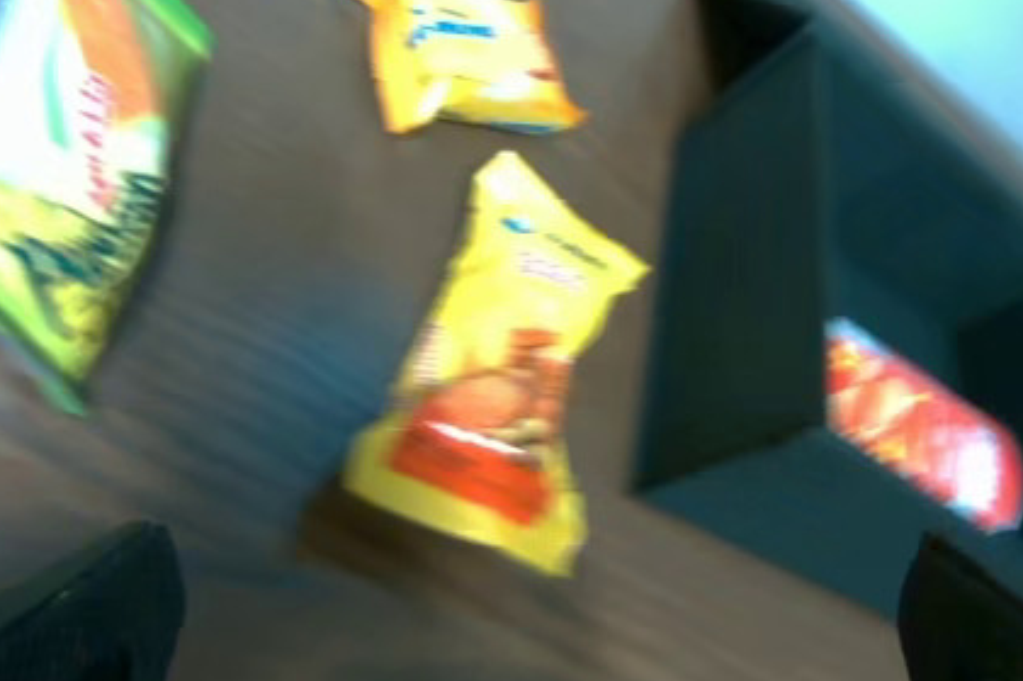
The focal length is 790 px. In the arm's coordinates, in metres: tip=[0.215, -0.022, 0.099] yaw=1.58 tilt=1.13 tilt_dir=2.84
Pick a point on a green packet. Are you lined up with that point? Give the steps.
Green packet: at (35, 203)
Going straight down, the gripper lands at: (247, 669)
Gap right in the picture: about -0.071 m
Gap up in the picture: about 0.081 m
Picture right, in the arm's axes = (cos(yaw), sin(yaw)) = (cos(1.58), sin(1.58)) = (-0.009, 1.000)
Picture up, in the arm's axes = (-sin(yaw), cos(yaw)) = (-1.000, -0.009)
Move = gap right * picture right + gap up * picture up = -0.071 * (-0.009, 1.000) + 0.081 * (-1.000, -0.009) = (-0.080, -0.072) m
Target = tip + move = (0.215, -0.022) + (-0.080, -0.072) = (0.135, -0.094) m
Length of the move = sqrt((-0.080)^2 + (-0.072)^2) = 0.108 m
Lined up (within 0.02 m)? 0.108 >= 0.02, so no
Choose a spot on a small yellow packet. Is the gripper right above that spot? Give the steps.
Small yellow packet: at (458, 42)
Going straight down, the gripper lands at: (247, 669)
Gap right in the picture: about 0.023 m
Gap up in the picture: about 0.196 m
Picture right, in the arm's axes = (cos(yaw), sin(yaw)) = (cos(1.58), sin(1.58)) = (-0.009, 1.000)
Picture up, in the arm's axes = (-sin(yaw), cos(yaw)) = (-1.000, -0.009)
Move = gap right * picture right + gap up * picture up = 0.023 * (-0.009, 1.000) + 0.196 * (-1.000, -0.009) = (-0.196, 0.021) m
Target = tip + move = (0.215, -0.022) + (-0.196, 0.021) = (0.019, -0.001) m
Length of the move = sqrt((-0.196)^2 + 0.021^2) = 0.197 m
Lined up (within 0.02 m)? 0.197 >= 0.02, so no
